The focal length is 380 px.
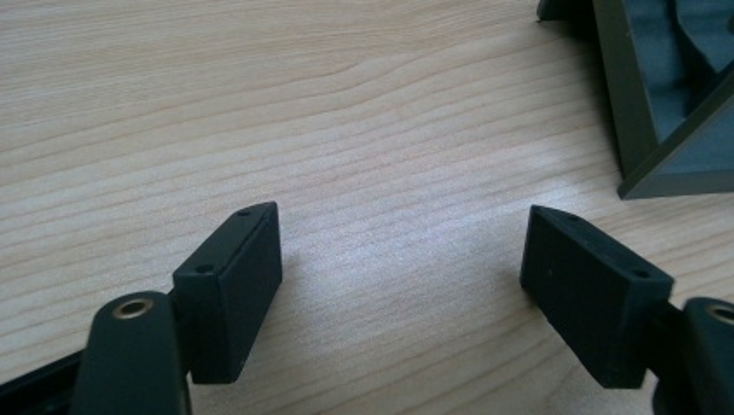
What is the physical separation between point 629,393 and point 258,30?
0.176 m

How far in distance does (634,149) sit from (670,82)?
0.022 m

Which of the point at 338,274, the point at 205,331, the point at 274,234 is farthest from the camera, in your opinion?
the point at 338,274

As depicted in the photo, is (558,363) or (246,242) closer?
(246,242)

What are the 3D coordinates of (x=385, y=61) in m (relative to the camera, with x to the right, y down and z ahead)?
(0.007, -0.059, 0.152)

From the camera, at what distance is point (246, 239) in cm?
7.4

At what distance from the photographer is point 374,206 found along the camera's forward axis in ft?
0.399

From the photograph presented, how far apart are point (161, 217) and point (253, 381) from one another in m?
0.059

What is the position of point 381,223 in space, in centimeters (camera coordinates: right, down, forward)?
(0.5, 0.5, 11.9)

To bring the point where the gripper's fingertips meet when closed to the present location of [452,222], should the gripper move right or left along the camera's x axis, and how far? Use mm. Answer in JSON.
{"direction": "right", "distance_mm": 18}

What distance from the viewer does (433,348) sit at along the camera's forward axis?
101 millimetres

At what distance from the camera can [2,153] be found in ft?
0.422

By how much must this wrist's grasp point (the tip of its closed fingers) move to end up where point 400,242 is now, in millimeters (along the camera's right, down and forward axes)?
(1, 3, 2)

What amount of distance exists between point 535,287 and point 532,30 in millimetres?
123

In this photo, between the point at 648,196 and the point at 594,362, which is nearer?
the point at 594,362

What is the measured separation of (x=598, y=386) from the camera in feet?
0.316

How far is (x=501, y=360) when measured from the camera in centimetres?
10.0

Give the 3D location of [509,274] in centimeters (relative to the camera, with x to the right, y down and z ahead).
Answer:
(4.2, 2.0, 11.2)

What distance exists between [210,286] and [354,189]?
0.069m

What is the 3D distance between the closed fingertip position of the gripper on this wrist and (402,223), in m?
0.006

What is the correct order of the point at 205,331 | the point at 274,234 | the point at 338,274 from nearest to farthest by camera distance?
the point at 205,331
the point at 274,234
the point at 338,274

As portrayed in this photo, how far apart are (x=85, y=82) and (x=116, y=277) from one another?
0.086 metres

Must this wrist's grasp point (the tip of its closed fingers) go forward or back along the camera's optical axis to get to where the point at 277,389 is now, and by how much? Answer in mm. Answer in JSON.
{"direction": "back", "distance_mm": 17}

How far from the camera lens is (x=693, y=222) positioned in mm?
121

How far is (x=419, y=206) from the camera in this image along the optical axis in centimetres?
12.2

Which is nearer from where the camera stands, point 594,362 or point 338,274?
point 594,362

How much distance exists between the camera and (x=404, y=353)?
0.331ft
